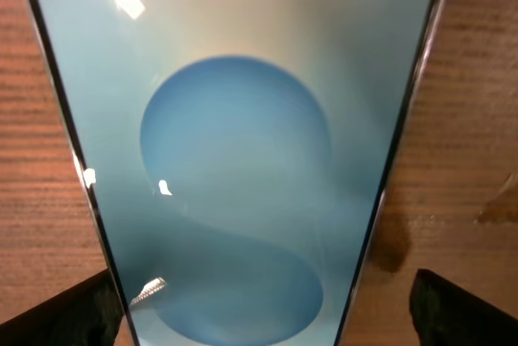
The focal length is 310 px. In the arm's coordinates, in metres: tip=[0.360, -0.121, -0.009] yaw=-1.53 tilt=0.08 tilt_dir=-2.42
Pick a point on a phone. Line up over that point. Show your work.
Phone: at (235, 99)
Going straight down, the gripper lands at: (269, 281)
Gap right in the image ~ -0.007 m
Gap up in the image ~ 0.056 m
Image right, in the arm's axes = (cos(yaw), sin(yaw)) = (cos(-1.53), sin(-1.53)) = (0.041, -0.999)
Image up, in the arm's axes = (-sin(yaw), cos(yaw)) = (0.999, 0.041)
Move = gap right * image right + gap up * image up = -0.007 * (0.041, -0.999) + 0.056 * (0.999, 0.041) = (0.056, 0.009) m
New position = tip + move = (0.360, -0.121) + (0.056, 0.009) = (0.416, -0.112) m
Distance to move = sqrt(0.056**2 + 0.009**2) = 0.057 m
Lined up before the move (within 0.02 m)? 0.057 >= 0.02, so no
